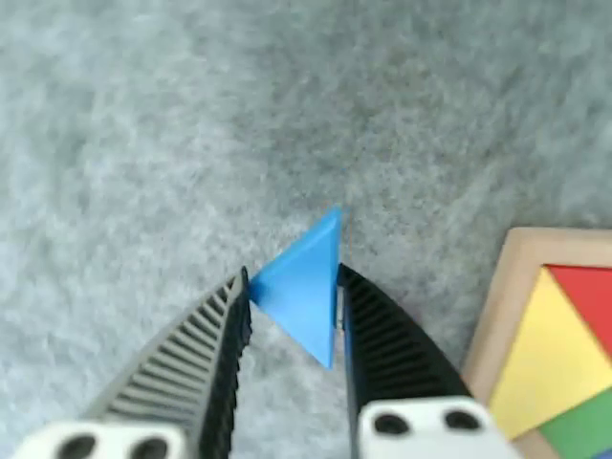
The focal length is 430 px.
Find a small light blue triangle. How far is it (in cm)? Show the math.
Location: (301, 292)
Edges: (251, 282), (335, 288)
Apparent size = sqrt((335 - 251)^2 + (288 - 282)^2) = 84 px
True size: about 2.4 cm
Depth = focal length * true size / apparent size = 430 * 2.4 / 84 = 12.3 cm
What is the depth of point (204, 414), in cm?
7.7
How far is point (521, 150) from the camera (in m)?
0.136
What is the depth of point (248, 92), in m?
0.124
